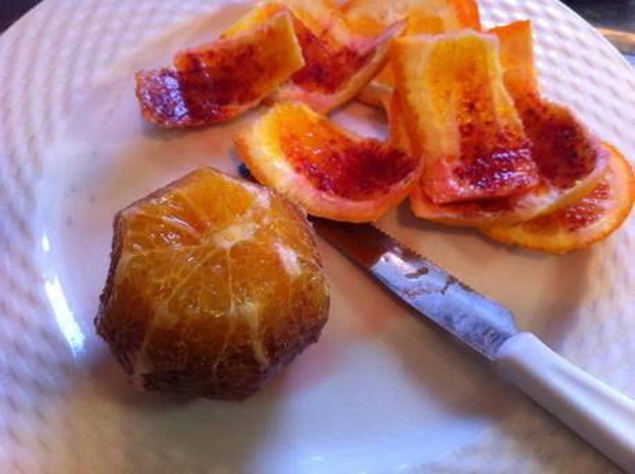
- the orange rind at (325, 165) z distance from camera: 34.0 cm
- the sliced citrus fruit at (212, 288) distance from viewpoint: 27.1 cm
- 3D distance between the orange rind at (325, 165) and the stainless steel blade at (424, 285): 5.4 cm
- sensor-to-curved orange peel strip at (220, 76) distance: 36.1 cm
